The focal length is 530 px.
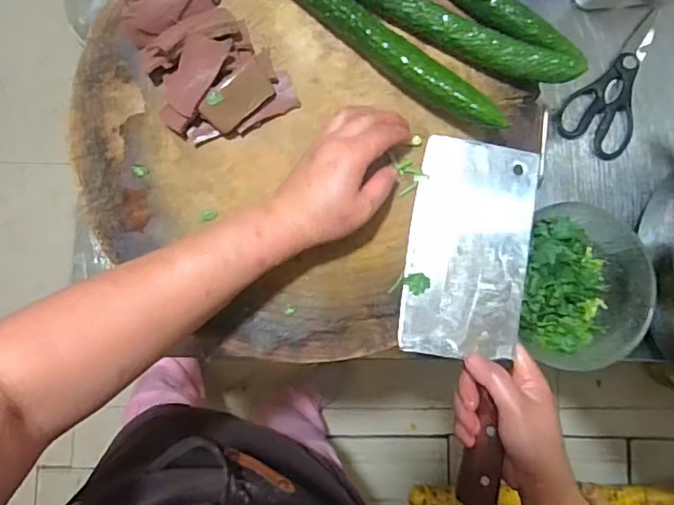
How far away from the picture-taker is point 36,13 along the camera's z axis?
4.948 ft

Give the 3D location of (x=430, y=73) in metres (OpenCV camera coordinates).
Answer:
(0.078, -0.153, 0.433)

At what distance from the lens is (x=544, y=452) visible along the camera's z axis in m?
0.421

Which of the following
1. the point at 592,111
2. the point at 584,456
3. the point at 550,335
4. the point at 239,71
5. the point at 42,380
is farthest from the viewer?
the point at 584,456

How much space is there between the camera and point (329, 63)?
0.468 m

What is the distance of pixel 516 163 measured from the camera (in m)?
0.465

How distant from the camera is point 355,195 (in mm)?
399

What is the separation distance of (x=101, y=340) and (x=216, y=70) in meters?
0.232

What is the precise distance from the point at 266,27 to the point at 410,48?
0.133 meters

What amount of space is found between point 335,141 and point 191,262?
141mm

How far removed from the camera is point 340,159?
1.281 feet

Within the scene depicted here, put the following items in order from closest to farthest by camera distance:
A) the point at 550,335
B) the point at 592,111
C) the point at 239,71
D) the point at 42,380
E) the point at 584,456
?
the point at 42,380 < the point at 239,71 < the point at 550,335 < the point at 592,111 < the point at 584,456

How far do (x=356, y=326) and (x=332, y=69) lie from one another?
231 millimetres

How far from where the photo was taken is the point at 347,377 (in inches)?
52.80

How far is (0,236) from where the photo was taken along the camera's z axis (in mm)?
1286

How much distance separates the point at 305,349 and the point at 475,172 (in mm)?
214

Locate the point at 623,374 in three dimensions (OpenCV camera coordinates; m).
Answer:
(0.702, 0.290, 1.347)

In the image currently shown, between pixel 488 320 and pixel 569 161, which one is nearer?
pixel 488 320

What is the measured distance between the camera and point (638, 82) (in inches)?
23.10

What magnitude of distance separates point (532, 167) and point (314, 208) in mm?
209

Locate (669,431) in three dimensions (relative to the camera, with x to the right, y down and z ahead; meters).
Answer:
(0.806, 0.423, 1.351)

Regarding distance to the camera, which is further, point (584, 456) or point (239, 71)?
point (584, 456)

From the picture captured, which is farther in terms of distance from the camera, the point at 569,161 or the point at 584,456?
the point at 584,456
